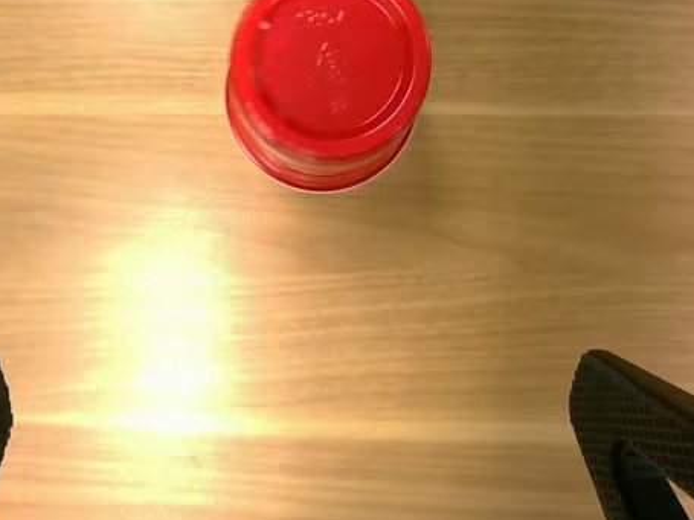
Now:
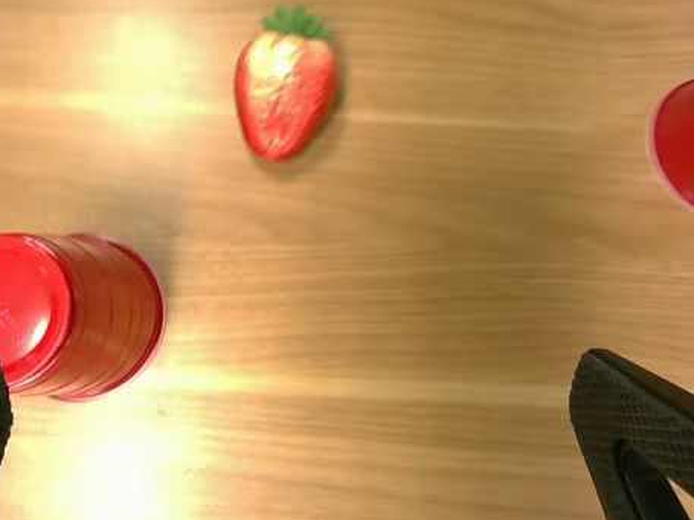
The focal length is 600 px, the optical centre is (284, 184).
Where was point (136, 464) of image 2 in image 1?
[173, 508]
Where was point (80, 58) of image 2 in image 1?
[55, 47]
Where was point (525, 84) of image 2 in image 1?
[633, 55]
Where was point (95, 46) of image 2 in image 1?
[72, 29]
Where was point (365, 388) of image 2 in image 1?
[418, 429]
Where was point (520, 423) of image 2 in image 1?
hidden
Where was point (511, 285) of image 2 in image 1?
[593, 313]
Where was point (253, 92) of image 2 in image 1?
hidden
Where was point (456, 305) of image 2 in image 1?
[526, 338]
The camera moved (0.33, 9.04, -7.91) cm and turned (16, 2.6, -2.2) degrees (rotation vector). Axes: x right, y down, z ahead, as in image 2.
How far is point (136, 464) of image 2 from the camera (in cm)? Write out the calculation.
Match in image 1: (173, 508)
Lens distortion: small
Corrected for the turn = (173, 508) rotated by (-16, -2.6, 2.2) degrees = (96, 770)
Disparity in y = 770 - 464 = 306 px
Pixels from centre = 770 - 184 = 586 px
Depth = (focal length · move down - pixels from centre · move ahead) / disparity = (600 · 9.04 - 586 · (-7.91)) / 306 = (5424 - (-4635.26)) / 306 = 10059.26 / 306 = 32.9 cm
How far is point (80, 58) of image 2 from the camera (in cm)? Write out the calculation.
Match in image 1: (55, 47)
Lens distortion: small
Corrected for the turn = (55, 47) rotated by (-16, -2.6, 2.2) degrees = (32, 207)
Disparity in y = 207 - 58 = 149 px
Pixels from centre = 207 - 184 = 23 px
Depth = (focal length · move down - pixels from centre · move ahead) / disparity = (600 · 9.04 - 23 · (-7.91)) / 149 = (5424 - (-181.93)) / 149 = 5605.93 / 149 = 37.6 cm
